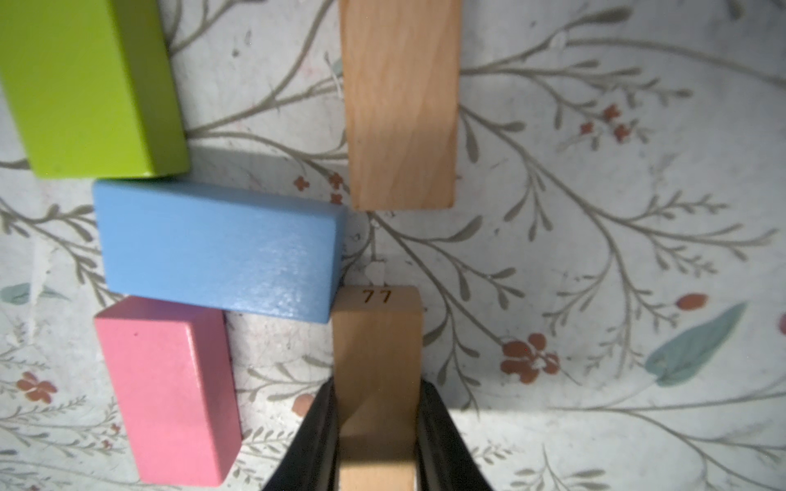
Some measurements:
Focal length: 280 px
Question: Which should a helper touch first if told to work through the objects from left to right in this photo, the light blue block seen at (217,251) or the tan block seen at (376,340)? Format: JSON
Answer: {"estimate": "the light blue block"}

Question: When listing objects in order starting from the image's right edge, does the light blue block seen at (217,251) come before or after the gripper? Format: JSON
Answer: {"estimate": "after"}

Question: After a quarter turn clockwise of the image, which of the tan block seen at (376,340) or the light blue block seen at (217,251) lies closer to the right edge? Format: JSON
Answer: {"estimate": "the light blue block"}

